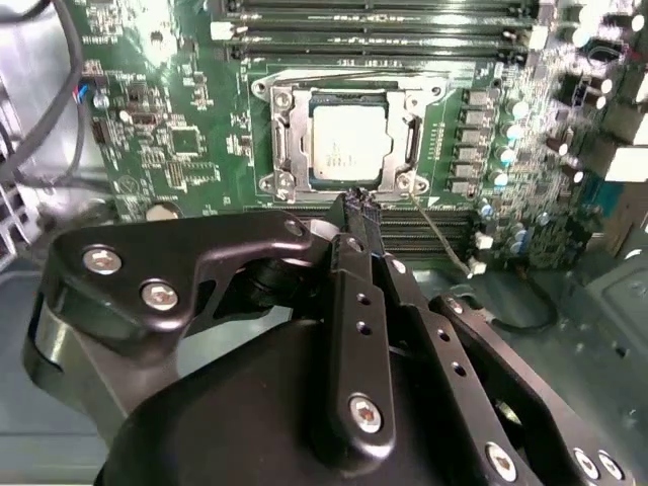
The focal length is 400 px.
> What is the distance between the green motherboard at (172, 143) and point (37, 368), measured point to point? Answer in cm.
17.7 centimetres
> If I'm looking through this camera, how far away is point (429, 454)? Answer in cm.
7.1 centimetres
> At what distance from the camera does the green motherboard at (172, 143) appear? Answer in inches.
9.1 inches
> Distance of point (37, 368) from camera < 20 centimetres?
yep
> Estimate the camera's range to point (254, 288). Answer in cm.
10.7 centimetres
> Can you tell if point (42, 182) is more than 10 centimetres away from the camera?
yep
